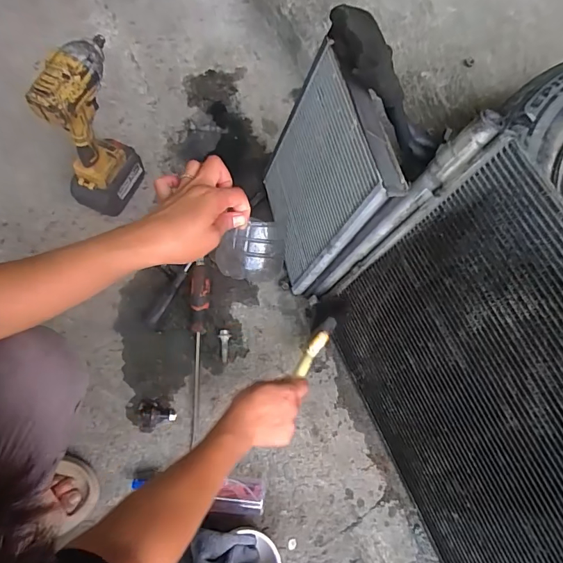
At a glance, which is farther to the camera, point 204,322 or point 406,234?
point 204,322

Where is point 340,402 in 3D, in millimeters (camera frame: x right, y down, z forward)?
(93, 197, 665)

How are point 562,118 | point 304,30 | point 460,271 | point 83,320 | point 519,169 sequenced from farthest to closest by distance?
1. point 304,30
2. point 83,320
3. point 562,118
4. point 460,271
5. point 519,169

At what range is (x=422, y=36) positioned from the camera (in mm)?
860

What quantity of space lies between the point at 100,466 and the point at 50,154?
575 millimetres

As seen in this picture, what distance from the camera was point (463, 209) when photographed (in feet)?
1.596

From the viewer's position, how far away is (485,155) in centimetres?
45.9

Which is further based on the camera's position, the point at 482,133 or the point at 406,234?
the point at 406,234

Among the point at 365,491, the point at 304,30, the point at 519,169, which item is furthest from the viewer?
the point at 304,30

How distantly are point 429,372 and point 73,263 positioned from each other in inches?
17.67

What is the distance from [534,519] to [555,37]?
2.893 feet

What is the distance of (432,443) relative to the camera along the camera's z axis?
1.860 ft

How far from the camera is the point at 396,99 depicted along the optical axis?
20.96 inches

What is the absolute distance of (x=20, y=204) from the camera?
75.3 centimetres

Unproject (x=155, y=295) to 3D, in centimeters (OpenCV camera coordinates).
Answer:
(-22.0, 2.7, 70.8)

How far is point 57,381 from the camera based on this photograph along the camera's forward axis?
13.32 inches

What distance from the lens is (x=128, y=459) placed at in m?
0.602

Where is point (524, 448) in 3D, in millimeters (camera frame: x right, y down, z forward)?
(267, 187, 462)

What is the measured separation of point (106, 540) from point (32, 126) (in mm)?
781

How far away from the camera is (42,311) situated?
33.5cm

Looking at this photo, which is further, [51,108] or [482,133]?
[51,108]

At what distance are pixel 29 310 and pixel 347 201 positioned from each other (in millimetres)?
380

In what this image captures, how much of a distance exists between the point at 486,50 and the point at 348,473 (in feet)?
2.662
